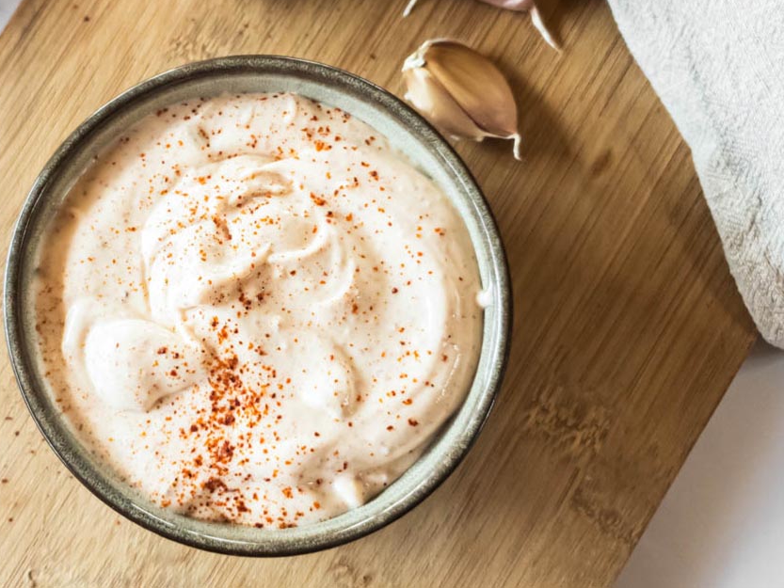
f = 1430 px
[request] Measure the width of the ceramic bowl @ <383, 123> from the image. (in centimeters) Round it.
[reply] 11 cm
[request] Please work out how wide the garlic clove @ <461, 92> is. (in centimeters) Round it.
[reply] 2 cm
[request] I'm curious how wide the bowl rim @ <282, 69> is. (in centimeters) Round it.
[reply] 11 cm
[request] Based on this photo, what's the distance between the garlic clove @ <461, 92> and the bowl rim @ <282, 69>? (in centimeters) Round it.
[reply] 5 cm
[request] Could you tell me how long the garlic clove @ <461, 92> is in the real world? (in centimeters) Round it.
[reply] 3 cm
